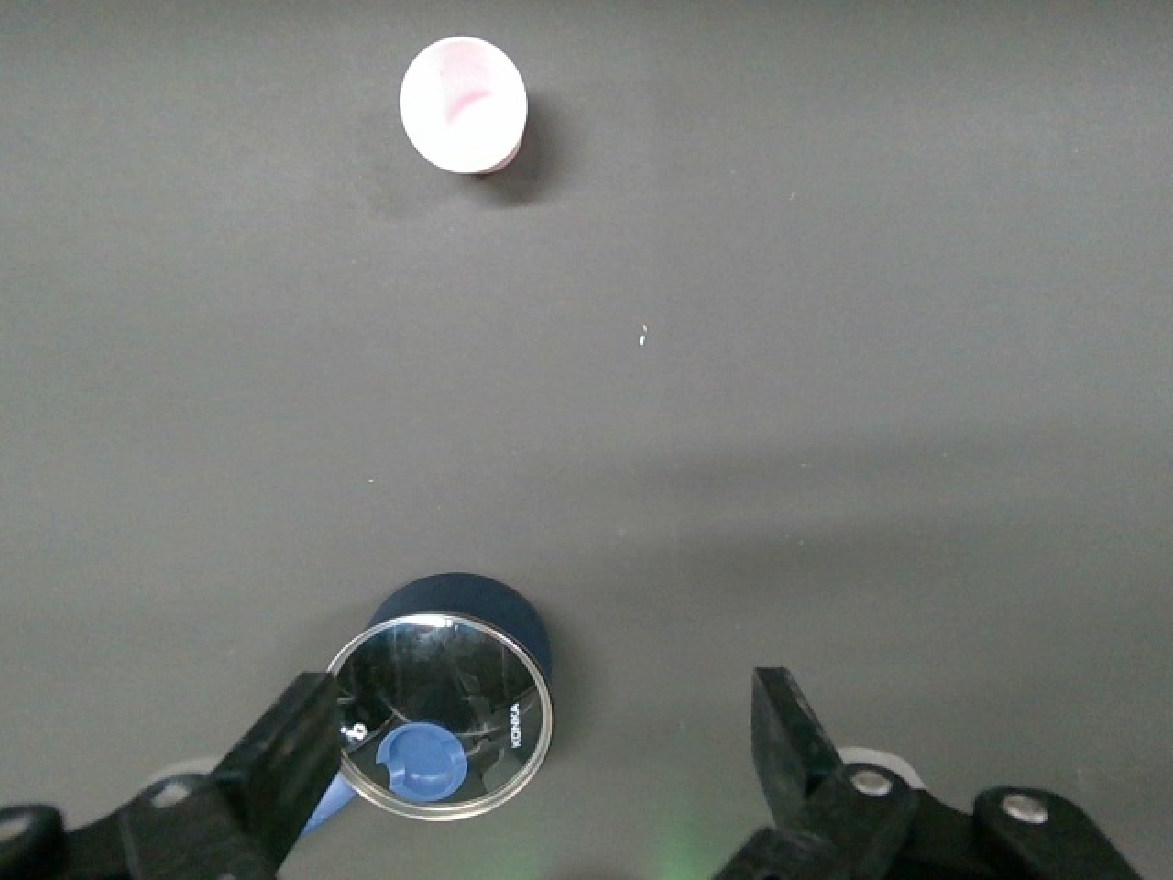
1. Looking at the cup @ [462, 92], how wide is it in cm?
7.5 cm
